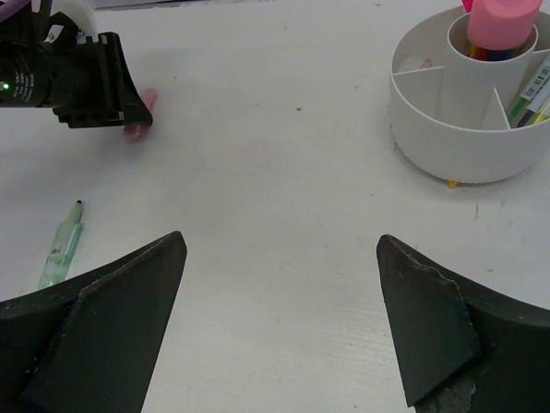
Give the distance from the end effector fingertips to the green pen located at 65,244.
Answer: 358 millimeters.
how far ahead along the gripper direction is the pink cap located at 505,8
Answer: 166 millimeters.
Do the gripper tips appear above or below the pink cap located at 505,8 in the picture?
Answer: Below.
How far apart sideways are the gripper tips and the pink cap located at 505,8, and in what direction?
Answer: Right by 143 millimeters.
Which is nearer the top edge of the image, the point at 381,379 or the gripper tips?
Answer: The gripper tips.
